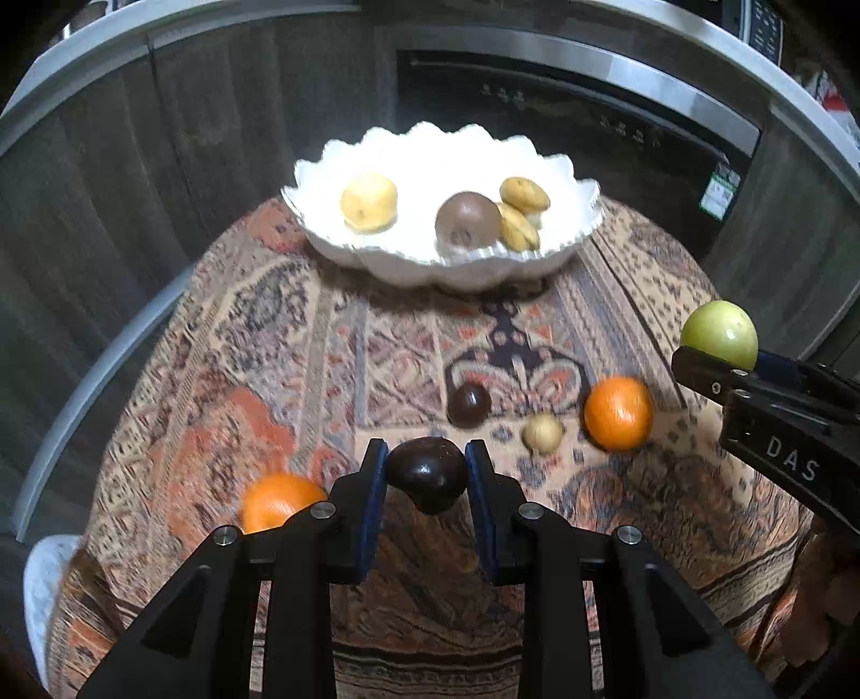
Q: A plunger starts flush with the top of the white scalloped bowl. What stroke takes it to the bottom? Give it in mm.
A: 61
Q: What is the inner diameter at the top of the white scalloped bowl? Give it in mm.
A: 270
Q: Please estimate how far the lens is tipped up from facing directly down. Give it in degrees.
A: 38
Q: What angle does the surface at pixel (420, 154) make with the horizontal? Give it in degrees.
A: 42
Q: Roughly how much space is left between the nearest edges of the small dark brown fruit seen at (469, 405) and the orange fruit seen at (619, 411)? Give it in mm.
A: 57
